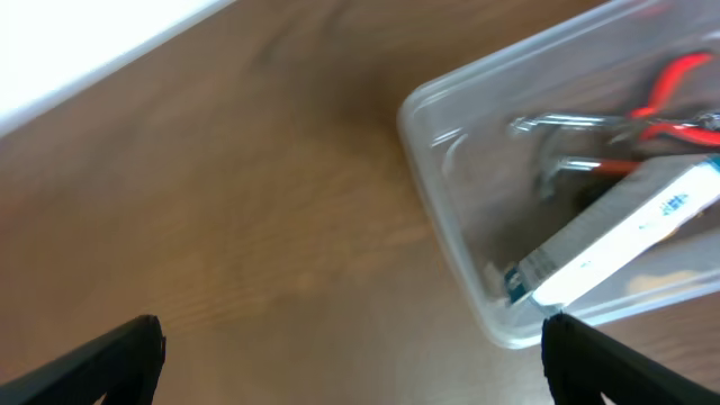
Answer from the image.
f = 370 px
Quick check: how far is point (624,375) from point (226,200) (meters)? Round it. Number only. 0.39
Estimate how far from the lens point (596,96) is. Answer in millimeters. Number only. 326
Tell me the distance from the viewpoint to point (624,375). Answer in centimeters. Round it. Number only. 7
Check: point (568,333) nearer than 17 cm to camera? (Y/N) Y
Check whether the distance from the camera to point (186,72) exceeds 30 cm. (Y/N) Y
